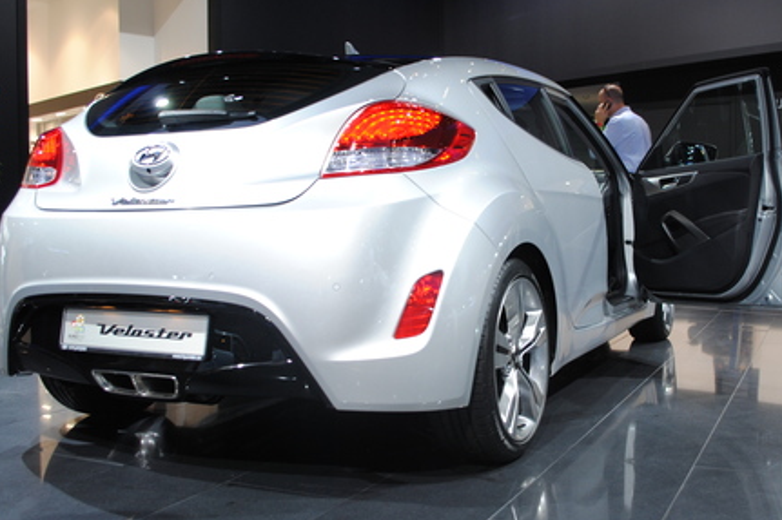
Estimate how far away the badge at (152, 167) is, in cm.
221.9
